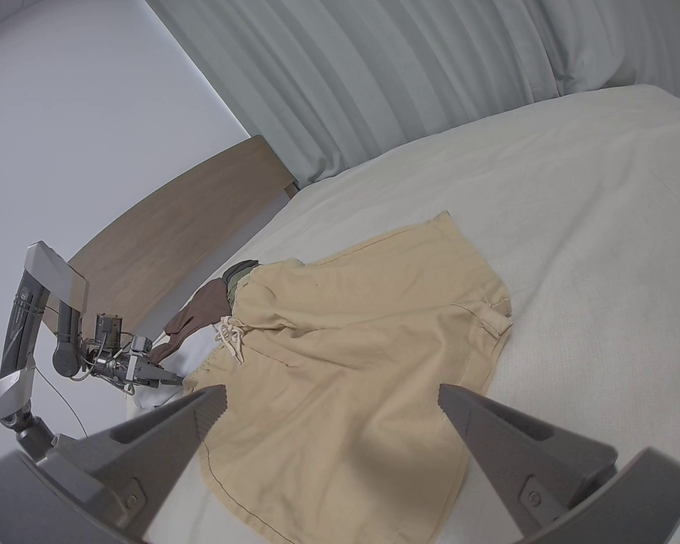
larger camera distance the spot at (355, 375) or the spot at (203, 370): spot at (203, 370)
larger camera distance the spot at (483, 88) or the spot at (276, 265): spot at (483, 88)
larger camera distance the spot at (270, 159) or the spot at (205, 228): spot at (270, 159)
the spot at (222, 428) depth (from camera) (millimeters): 243
straight-line distance the spot at (483, 88) to the spot at (205, 228) (millimeters): 1421
Euclidean distance the spot at (355, 375) to the spot at (270, 159) (millimeters): 1445
